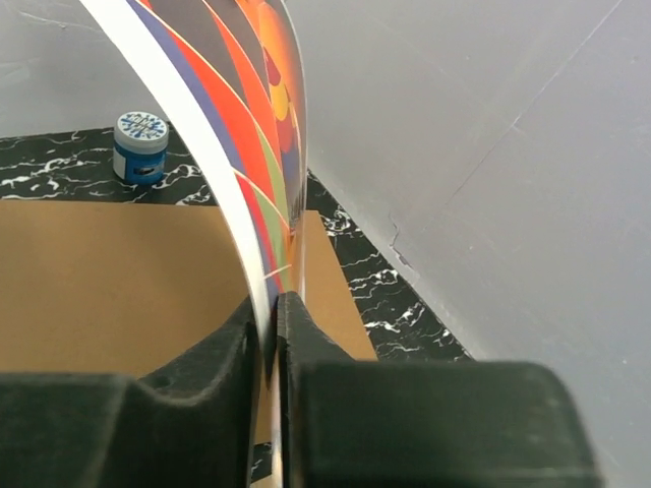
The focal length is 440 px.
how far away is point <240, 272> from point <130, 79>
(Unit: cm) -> ~33 cm
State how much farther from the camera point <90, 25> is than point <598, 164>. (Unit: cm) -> ~7 cm
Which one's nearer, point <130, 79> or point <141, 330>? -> point <141, 330>
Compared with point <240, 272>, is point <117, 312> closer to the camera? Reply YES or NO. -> YES
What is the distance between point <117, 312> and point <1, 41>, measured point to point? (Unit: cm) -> ~34 cm
